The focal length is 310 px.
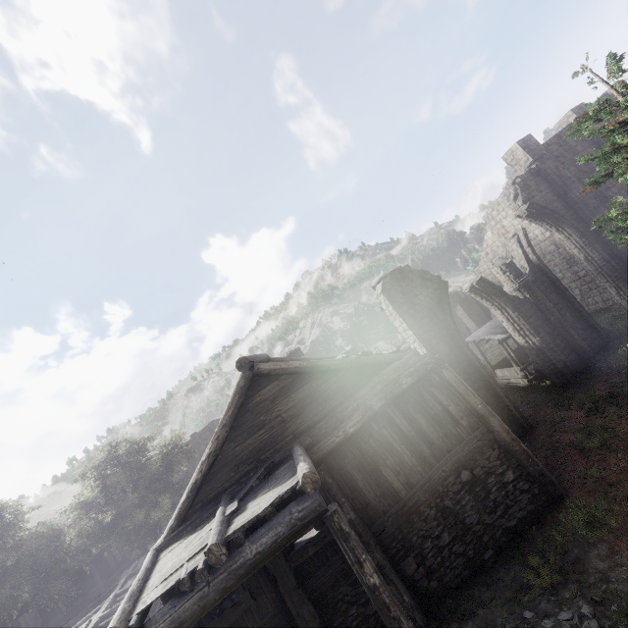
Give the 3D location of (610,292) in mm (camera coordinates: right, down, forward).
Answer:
(16632, -1182, 17594)

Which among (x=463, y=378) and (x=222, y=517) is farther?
(x=463, y=378)

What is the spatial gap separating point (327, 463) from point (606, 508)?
21.9ft

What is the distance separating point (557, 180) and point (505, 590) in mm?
20513

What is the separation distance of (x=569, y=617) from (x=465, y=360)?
8.25 m

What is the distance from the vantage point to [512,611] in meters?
6.53

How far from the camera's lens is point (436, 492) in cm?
856

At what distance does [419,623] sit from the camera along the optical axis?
743cm

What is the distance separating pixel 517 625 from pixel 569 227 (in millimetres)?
18825

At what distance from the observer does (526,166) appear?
62.1 ft

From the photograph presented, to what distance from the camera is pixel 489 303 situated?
14.9 metres

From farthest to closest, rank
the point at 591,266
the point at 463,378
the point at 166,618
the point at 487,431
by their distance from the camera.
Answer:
the point at 591,266 → the point at 463,378 → the point at 487,431 → the point at 166,618

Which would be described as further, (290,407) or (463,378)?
(463,378)

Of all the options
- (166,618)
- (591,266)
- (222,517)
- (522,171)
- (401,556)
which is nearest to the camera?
(166,618)

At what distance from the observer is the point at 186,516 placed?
27.7ft

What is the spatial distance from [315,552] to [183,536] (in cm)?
346

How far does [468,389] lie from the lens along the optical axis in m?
9.30

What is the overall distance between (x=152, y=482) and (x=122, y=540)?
12.1 feet

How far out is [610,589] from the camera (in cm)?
587

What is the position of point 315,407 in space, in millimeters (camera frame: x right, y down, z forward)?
(43, 2747, 9203)

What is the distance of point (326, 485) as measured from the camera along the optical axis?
831 cm

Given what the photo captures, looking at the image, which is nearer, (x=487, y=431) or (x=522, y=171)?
(x=487, y=431)

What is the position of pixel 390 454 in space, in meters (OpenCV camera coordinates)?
(2.13, 3.95, 8.81)
